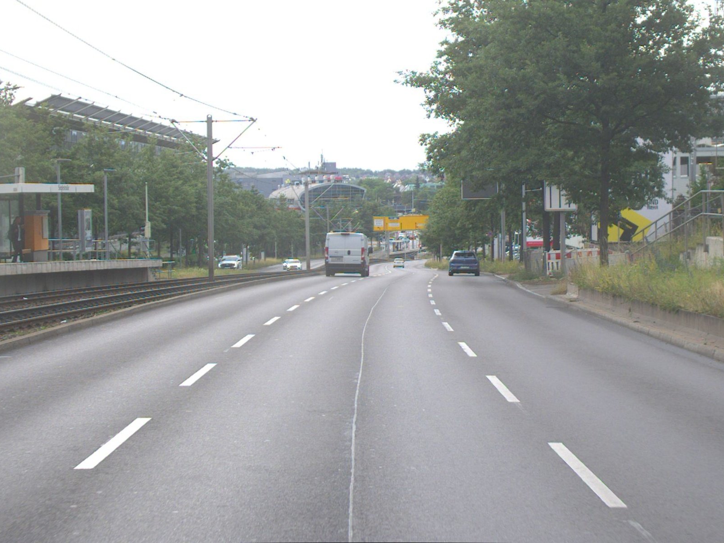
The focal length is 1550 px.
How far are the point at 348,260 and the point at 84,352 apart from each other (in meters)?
55.4

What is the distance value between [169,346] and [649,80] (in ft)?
69.7

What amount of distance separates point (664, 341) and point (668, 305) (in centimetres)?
171

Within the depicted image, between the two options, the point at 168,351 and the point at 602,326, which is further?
the point at 602,326

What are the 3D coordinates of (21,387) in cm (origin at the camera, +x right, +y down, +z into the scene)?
(-375, 127, 1709)

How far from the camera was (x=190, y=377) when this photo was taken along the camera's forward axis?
60.2 ft

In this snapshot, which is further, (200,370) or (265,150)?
(265,150)

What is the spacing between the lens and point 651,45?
41941mm

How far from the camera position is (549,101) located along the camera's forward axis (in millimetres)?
42777

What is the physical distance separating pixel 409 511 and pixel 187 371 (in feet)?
33.7

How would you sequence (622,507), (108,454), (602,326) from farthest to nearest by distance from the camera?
1. (602,326)
2. (108,454)
3. (622,507)

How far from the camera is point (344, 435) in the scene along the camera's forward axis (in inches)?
507

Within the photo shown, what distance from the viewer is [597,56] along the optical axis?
4074 centimetres

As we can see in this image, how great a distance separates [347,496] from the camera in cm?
977

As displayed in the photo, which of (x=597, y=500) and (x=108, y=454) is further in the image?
(x=108, y=454)

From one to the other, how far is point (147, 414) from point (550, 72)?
3050 cm

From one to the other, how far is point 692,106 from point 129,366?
98.5ft

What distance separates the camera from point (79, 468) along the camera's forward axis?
10.9 m

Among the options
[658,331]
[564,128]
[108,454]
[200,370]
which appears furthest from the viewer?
[564,128]

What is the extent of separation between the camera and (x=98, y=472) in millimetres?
10692

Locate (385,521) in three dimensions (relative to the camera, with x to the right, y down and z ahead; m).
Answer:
(0.13, 1.42, 8.87)

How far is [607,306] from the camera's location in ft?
120

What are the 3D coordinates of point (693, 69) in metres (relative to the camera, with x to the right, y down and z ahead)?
(8.80, -5.32, 41.20)
